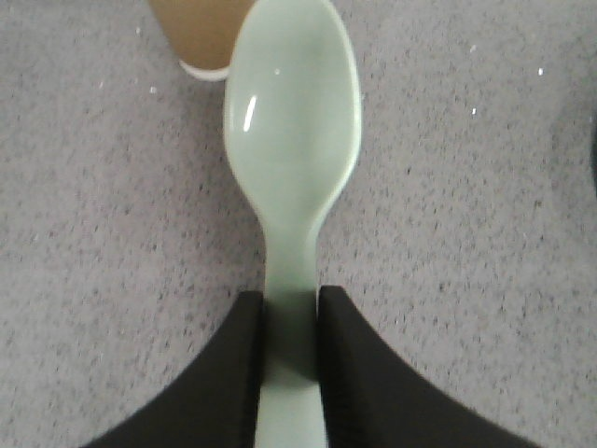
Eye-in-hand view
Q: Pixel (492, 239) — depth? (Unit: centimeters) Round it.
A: 30 centimeters
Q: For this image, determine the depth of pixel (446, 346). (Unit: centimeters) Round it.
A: 28 centimeters
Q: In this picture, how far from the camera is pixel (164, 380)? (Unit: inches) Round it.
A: 9 inches
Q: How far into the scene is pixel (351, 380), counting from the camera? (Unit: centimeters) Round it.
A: 8 centimeters
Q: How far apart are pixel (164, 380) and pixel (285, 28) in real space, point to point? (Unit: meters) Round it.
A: 0.18 meters
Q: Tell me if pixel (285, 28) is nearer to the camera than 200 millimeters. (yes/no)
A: Yes
